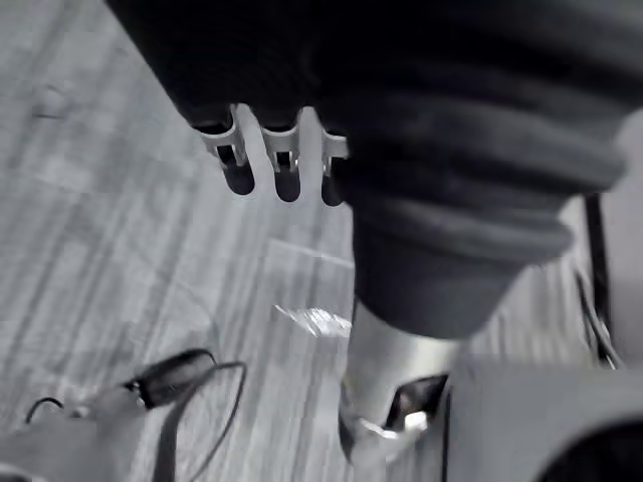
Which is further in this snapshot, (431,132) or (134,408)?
(134,408)

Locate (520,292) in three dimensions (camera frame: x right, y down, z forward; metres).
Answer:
(0.533, 0.122, 0.861)

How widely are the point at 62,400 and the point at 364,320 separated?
56.6 centimetres

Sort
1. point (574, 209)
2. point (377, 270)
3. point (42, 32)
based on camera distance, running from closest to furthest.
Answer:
point (377, 270)
point (42, 32)
point (574, 209)

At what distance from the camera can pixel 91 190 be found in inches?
21.85

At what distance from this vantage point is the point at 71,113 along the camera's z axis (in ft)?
1.922

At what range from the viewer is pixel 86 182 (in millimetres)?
556

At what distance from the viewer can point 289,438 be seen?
55.4cm

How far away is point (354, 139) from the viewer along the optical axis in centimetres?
7.5

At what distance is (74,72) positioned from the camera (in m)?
0.609

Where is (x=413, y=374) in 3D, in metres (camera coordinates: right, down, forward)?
(0.032, 0.048, 0.119)

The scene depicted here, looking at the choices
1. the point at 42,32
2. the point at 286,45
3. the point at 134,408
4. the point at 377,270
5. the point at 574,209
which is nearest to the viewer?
the point at 286,45

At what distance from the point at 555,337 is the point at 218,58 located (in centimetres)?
106.5

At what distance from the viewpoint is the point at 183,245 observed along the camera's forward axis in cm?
58.0

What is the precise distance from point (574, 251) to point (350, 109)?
1196mm

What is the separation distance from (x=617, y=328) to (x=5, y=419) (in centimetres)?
138.8

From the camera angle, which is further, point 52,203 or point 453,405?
point 453,405

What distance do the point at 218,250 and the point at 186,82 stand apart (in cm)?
56.8

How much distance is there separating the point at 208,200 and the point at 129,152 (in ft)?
0.568

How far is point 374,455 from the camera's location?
0.132 metres

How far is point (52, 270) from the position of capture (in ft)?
1.616

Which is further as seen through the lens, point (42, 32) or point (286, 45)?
point (42, 32)

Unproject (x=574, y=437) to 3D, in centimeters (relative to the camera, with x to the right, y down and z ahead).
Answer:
(34.6, 26.8, 43.4)
